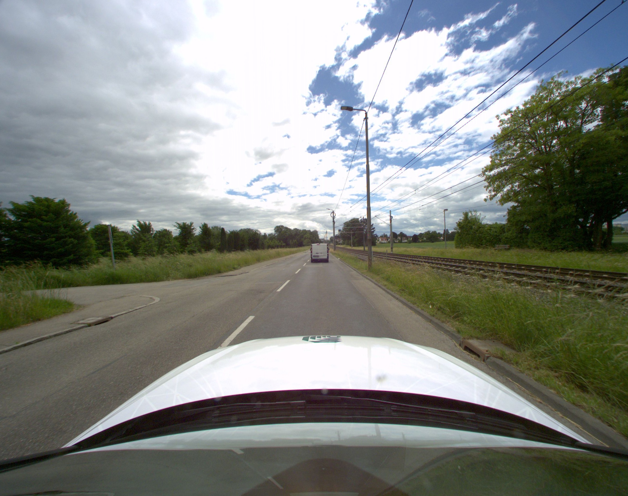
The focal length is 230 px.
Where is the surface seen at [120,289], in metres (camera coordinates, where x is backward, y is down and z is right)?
(-10.27, 1.84, -8.67)

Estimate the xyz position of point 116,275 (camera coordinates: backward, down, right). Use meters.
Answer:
(-11.51, 1.39, -9.88)

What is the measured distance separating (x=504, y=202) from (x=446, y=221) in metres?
6.71

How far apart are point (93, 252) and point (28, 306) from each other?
37.5ft

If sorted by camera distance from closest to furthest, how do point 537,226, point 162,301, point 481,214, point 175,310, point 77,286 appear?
point 175,310
point 162,301
point 77,286
point 537,226
point 481,214

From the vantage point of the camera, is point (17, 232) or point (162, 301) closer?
point (162, 301)

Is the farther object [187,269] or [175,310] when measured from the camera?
[187,269]

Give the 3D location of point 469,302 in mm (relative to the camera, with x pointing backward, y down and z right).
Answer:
(-3936, 923, 2529)

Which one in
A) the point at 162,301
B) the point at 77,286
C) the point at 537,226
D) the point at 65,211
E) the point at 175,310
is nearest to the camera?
the point at 175,310

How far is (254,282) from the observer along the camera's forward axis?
36.5ft

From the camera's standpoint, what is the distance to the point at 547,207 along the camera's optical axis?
819 inches

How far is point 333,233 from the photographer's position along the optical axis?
47.0 m

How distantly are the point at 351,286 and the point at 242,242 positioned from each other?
124ft

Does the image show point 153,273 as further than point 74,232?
No

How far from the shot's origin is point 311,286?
9.38 metres

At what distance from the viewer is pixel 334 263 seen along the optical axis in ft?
73.5

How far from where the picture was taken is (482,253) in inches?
929

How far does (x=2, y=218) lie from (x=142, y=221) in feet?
43.3

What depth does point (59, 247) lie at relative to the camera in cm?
1293

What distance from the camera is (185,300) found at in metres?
7.64

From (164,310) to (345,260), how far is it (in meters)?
18.6

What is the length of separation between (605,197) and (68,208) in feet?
123

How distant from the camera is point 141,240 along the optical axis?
24481 millimetres
